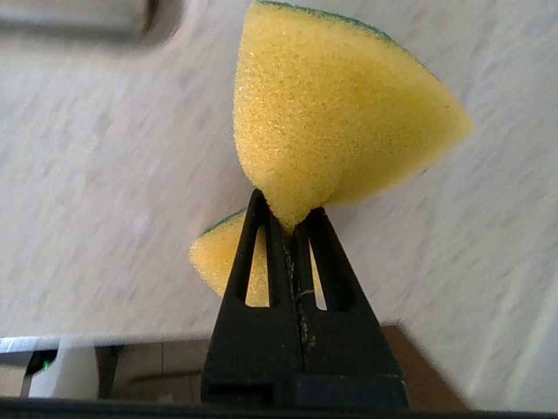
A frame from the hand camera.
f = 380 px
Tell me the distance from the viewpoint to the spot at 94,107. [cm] 10.5 cm
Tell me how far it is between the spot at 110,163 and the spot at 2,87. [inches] 1.4 in
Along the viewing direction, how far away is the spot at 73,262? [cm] 11.5 cm
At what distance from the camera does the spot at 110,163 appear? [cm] 10.9 cm
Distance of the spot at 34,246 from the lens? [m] 0.110 m
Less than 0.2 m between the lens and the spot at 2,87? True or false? true
